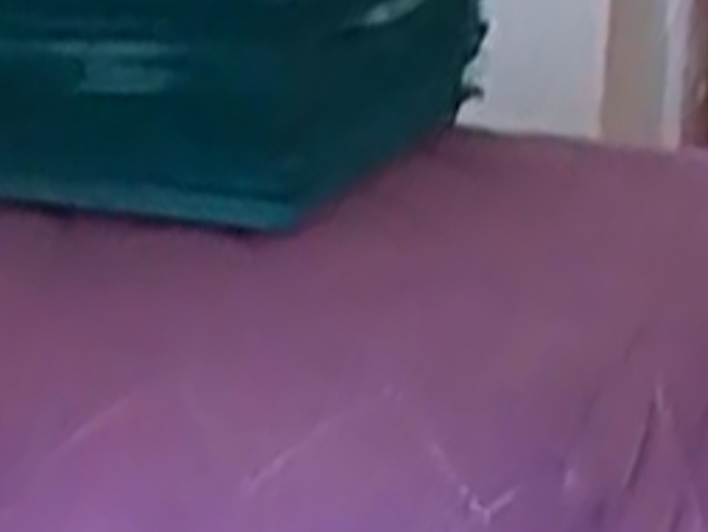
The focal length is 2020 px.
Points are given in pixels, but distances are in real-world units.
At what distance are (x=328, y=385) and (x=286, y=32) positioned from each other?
0.293 ft

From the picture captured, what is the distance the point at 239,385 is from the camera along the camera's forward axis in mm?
378

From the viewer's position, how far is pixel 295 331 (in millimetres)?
390

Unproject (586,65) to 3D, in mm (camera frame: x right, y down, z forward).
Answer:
(145, -126, 1304)

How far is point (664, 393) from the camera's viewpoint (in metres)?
0.39

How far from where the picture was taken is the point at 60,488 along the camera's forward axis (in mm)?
374

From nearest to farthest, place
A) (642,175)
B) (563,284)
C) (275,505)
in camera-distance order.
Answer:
(275,505) < (563,284) < (642,175)

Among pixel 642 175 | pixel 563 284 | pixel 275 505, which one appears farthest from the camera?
pixel 642 175

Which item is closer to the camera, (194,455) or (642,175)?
(194,455)

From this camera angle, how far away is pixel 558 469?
1.157 ft

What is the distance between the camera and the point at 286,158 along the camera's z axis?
16.26 inches

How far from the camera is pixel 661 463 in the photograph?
0.40 metres

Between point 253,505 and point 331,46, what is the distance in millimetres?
129

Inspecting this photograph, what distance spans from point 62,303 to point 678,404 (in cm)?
12.3

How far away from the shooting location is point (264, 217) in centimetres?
41.5

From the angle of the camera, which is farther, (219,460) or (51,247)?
(51,247)

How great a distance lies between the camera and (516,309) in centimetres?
38.8

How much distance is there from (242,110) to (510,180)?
2.69 inches

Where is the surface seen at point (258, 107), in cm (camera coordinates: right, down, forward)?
(-2.0, -3.3, 42.0)

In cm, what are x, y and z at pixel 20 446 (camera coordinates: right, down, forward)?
(-6.3, 3.4, 38.1)

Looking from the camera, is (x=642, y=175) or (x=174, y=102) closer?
(x=174, y=102)

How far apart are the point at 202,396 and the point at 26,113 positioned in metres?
0.09
